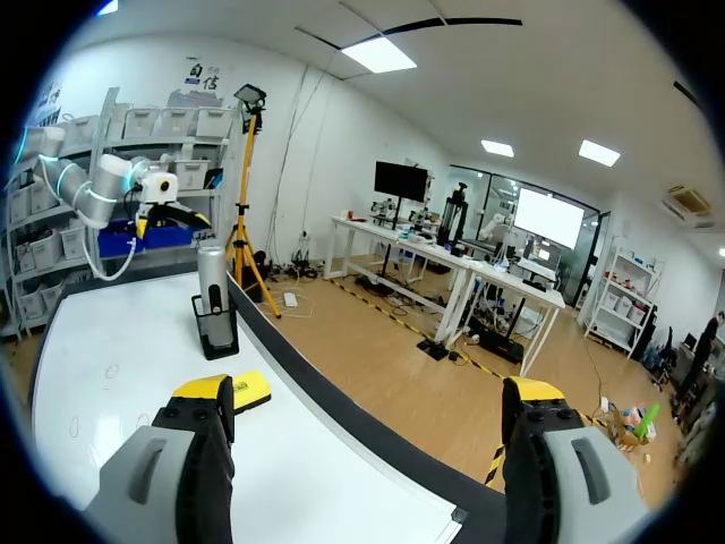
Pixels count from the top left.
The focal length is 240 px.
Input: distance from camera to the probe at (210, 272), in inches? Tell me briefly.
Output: Relative to the camera, the probe at (210, 272) sits at a depth of 13.1 in.
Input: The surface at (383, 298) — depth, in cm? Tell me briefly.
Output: The z-distance from the camera to the surface at (383, 298) is 263.3 cm.
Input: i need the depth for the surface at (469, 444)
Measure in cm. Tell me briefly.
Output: The surface at (469, 444) lies at roughly 99.6 cm from the camera.
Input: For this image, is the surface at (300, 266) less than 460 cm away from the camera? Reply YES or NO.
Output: YES
